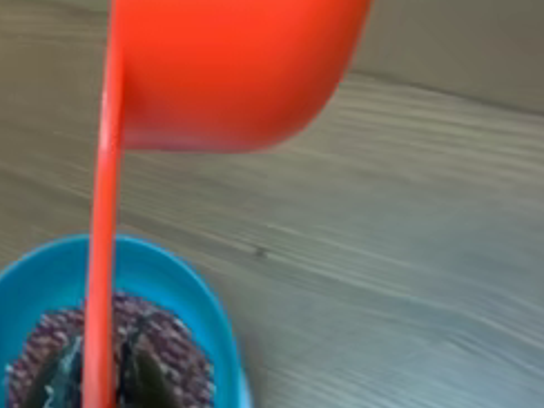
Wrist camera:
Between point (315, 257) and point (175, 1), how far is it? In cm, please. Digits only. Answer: 42.6
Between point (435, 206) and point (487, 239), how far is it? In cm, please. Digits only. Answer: 3.7
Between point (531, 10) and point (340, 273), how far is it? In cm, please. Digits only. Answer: 19.8
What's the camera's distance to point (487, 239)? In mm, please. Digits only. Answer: 503
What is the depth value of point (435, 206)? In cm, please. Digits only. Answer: 51.6
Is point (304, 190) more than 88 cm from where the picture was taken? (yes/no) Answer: no
